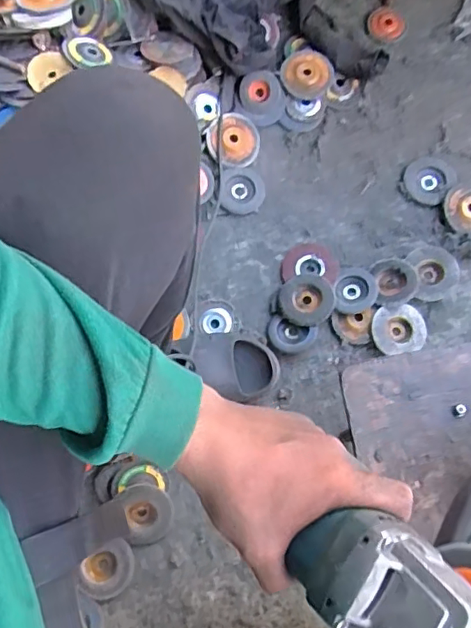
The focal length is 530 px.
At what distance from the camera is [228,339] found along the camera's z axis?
0.897 metres

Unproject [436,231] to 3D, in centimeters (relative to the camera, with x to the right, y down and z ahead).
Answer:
(35.9, -14.3, 96.7)

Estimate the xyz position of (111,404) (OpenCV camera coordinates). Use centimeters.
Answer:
(-6.6, 4.9, 28.0)

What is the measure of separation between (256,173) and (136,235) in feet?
2.262

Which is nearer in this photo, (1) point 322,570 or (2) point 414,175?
(1) point 322,570

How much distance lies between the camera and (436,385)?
18.23 inches

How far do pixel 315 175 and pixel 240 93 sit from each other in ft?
0.680

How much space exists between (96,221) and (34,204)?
0.130 feet

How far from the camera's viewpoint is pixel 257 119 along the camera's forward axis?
104.7cm

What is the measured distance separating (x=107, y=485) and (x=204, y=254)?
420mm

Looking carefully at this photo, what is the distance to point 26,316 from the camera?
0.946ft

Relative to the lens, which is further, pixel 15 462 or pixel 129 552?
pixel 129 552

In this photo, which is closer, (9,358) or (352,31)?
(9,358)

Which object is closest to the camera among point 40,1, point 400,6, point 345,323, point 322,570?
point 322,570

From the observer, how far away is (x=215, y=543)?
2.708 feet

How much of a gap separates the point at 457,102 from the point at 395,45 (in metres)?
0.165

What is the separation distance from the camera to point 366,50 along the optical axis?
3.515ft

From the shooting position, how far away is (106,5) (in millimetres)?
1030

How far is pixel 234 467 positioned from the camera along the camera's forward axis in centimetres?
29.8

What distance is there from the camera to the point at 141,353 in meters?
0.307

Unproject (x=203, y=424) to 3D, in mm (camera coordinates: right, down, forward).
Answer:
(-18, 65, 304)

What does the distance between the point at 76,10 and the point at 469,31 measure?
2.448ft

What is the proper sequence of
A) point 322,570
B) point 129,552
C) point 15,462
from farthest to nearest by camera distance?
point 129,552 > point 15,462 > point 322,570
